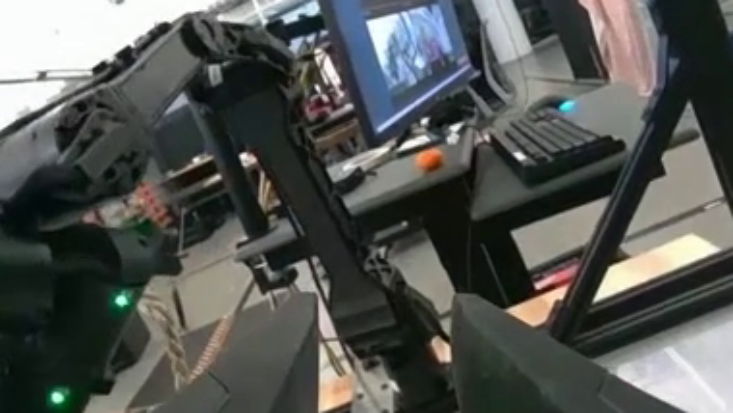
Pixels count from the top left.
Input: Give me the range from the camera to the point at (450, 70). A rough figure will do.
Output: 131 centimetres
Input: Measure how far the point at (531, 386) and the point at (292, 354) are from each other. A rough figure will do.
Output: 3 centimetres
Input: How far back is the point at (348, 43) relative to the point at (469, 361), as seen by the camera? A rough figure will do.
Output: 82 centimetres
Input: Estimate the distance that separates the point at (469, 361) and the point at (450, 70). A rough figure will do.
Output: 127 centimetres
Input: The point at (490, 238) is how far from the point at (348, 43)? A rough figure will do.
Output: 38 centimetres
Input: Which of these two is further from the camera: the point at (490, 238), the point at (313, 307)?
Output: The point at (490, 238)
